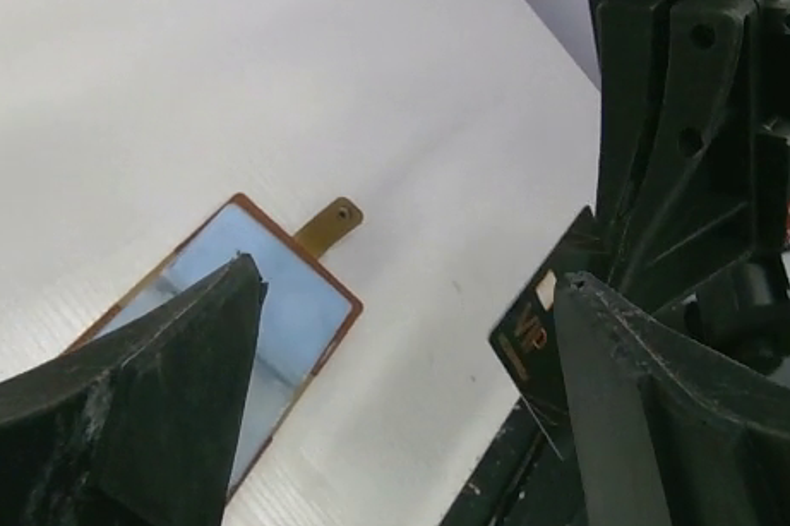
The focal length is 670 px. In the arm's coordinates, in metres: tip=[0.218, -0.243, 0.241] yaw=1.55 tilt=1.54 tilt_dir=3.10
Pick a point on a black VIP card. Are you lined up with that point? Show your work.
Black VIP card: at (523, 340)
Where the gripper would land if lowered vertically: (125, 501)
Gap right in the image ~ 0.055 m
Gap up in the image ~ 0.013 m
Image right, in the arm's axes = (cos(yaw), sin(yaw)) = (cos(1.55), sin(1.55)) = (0.021, 1.000)
Image up, in the arm's axes = (-sin(yaw), cos(yaw)) = (-1.000, 0.021)
Move = gap right * image right + gap up * image up = 0.055 * (0.021, 1.000) + 0.013 * (-1.000, 0.021) = (-0.012, 0.055) m
New position = tip + move = (0.218, -0.243) + (-0.012, 0.055) = (0.206, -0.188) m
Distance to move = sqrt((-0.012)**2 + 0.055**2) = 0.056 m
Lined up (within 0.02 m)? 0.056 >= 0.02, so no
